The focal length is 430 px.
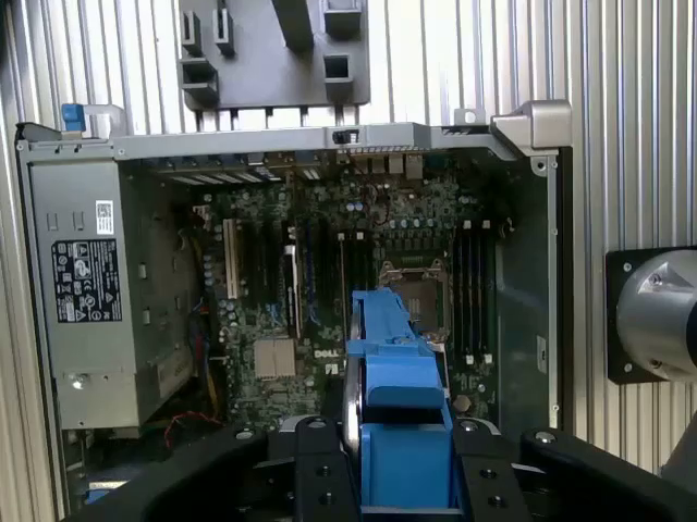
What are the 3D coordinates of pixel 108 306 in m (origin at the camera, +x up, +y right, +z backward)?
(-0.031, -0.187, -0.335)

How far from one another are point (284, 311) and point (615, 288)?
0.391 meters

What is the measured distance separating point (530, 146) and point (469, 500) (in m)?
0.303

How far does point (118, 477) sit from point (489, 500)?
0.376 m

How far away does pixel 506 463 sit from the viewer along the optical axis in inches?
3.77

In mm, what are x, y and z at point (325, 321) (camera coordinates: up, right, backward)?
(-62, -26, -490)

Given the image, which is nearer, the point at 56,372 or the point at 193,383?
the point at 56,372

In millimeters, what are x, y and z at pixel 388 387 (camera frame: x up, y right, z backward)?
(-31, 10, -109)

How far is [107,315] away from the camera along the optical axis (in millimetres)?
336

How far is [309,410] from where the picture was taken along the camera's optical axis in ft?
1.638

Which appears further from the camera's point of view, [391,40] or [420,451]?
[391,40]

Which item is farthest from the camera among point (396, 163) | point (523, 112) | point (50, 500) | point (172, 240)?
point (50, 500)

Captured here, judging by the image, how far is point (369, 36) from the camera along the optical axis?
1.577ft

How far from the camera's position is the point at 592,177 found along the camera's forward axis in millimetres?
498

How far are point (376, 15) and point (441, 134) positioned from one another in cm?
23.2

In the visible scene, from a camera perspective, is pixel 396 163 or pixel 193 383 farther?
pixel 193 383

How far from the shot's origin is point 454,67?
485mm

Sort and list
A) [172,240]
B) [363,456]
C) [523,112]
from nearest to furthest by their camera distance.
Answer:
1. [363,456]
2. [523,112]
3. [172,240]

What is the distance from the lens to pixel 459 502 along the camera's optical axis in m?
0.097

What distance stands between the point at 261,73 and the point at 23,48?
10.48 inches

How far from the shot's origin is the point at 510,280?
453mm

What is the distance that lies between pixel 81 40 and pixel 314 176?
12.09 inches

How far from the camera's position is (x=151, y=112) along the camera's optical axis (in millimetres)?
481
